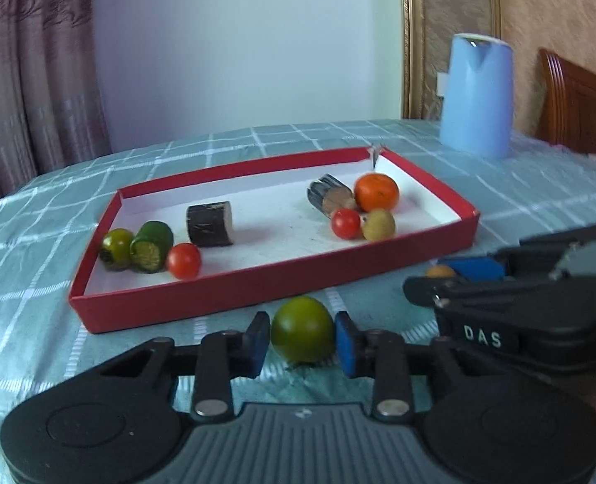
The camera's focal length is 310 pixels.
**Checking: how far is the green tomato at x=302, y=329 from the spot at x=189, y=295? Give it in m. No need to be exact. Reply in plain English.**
As the crow flies, the green tomato at x=302, y=329 to the spot at x=189, y=295 is 0.08 m.

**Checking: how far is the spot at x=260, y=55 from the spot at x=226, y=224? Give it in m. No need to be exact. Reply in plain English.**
As the crow flies, the spot at x=260, y=55 to the spot at x=226, y=224 is 1.01 m.

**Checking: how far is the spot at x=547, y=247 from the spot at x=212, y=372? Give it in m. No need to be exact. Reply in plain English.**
As the crow flies, the spot at x=547, y=247 to the spot at x=212, y=372 is 0.18 m.

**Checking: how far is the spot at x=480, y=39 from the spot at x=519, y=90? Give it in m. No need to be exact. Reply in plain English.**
As the crow flies, the spot at x=480, y=39 to the spot at x=519, y=90 is 0.83 m.

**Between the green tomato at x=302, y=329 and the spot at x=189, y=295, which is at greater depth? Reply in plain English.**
Out of the green tomato at x=302, y=329 and the spot at x=189, y=295, the one further from the camera is the spot at x=189, y=295.

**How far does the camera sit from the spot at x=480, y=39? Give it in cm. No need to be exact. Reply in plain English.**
The camera sees the spot at x=480, y=39 at a depth of 38 cm.

